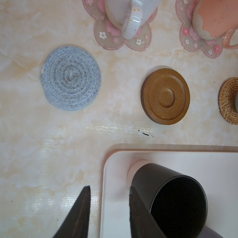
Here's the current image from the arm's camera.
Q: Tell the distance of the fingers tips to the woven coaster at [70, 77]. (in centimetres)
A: 19.7
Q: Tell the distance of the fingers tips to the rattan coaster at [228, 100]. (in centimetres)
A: 37.2
